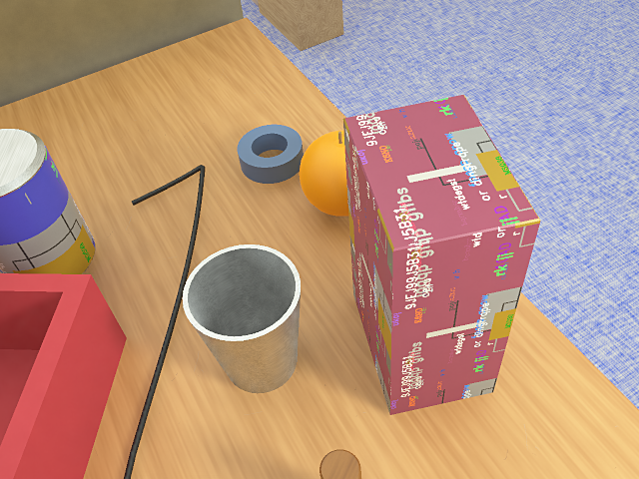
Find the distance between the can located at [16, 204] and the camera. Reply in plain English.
It's about 41.8 cm away.
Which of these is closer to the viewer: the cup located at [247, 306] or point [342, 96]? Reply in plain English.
The cup located at [247, 306].
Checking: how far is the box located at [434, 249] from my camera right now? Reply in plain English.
Around 28.5 cm.
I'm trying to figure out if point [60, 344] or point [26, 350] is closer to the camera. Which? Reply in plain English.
Point [60, 344], it seems.
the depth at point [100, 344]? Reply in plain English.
Depth: 41.2 cm.
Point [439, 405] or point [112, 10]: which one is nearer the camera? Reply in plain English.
Point [439, 405] is closest.
